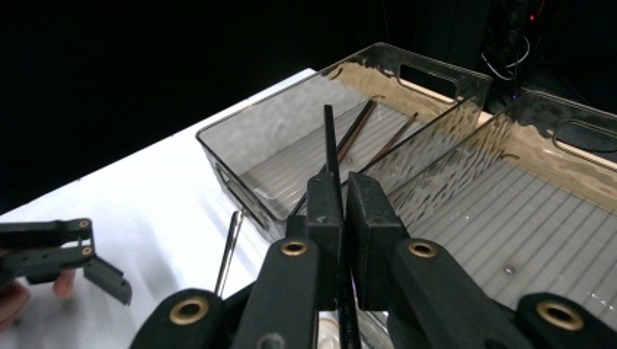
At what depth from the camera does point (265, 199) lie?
33.6 cm

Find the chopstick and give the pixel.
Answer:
(329,138)

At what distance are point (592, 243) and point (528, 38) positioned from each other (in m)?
1.48

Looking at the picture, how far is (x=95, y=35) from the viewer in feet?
2.14

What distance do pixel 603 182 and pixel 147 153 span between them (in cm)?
49.7

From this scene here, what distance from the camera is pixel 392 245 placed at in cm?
7.3

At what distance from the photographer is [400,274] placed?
65 mm

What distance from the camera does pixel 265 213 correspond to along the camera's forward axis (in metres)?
0.23

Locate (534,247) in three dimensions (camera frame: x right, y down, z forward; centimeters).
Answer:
(18.6, 6.0, 25.7)

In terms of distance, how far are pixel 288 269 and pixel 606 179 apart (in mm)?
337

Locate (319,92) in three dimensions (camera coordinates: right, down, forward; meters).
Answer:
(0.014, -0.099, 0.383)

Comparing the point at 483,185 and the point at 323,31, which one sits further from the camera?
the point at 323,31

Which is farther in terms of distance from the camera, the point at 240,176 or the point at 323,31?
the point at 323,31

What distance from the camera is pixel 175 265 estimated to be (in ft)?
0.96

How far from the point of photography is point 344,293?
8.4cm

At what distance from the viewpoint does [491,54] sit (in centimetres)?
134.0

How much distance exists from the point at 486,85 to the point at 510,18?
1403 millimetres

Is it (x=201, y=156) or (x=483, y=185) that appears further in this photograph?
(x=201, y=156)
